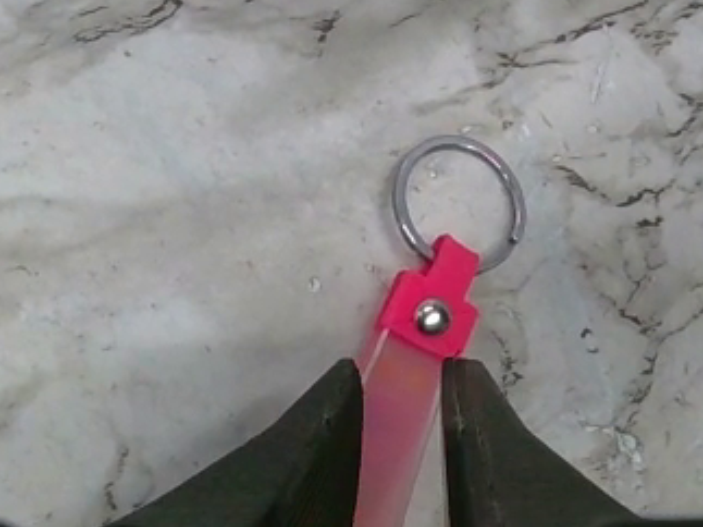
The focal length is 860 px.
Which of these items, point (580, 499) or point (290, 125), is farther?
point (290, 125)

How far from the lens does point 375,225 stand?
17.6 centimetres

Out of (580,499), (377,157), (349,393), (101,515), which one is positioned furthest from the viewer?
(377,157)

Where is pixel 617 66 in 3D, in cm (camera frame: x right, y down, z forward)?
(6.2, -4.6, 19.5)

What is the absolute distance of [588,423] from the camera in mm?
182

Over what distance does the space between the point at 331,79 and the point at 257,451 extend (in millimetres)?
98

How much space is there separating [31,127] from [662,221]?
0.14 metres

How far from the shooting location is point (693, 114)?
199mm

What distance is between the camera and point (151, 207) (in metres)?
0.17

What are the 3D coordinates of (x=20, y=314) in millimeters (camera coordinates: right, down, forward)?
(-58, 9, 158)

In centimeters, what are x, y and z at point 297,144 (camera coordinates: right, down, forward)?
(-1.1, -2.4, 17.4)

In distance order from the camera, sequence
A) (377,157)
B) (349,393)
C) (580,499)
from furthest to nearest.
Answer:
1. (377,157)
2. (349,393)
3. (580,499)

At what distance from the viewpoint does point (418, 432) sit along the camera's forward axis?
0.17 metres

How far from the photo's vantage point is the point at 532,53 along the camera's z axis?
19.0 centimetres

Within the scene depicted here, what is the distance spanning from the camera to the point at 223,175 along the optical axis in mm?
170

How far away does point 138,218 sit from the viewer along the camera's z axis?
0.540ft

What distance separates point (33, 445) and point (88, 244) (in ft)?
0.12

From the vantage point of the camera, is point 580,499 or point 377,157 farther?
point 377,157

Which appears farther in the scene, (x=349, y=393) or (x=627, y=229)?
(x=627, y=229)

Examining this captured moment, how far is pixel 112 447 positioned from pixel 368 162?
74 millimetres

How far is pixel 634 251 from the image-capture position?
0.19m

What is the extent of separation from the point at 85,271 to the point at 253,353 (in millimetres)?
34

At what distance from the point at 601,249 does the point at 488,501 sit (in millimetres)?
117
